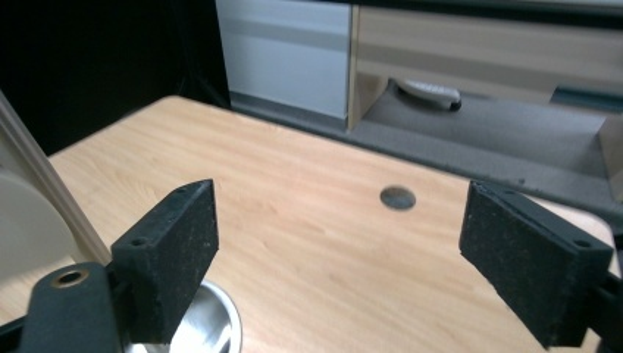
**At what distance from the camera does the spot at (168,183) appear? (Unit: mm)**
482 millimetres

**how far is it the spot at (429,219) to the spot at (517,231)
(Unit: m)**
0.351 metres

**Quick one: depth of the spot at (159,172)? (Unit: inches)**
19.7 inches

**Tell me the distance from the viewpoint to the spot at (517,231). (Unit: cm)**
7.6 centimetres

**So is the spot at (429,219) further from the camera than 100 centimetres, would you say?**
no

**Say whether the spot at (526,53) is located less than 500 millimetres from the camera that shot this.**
no

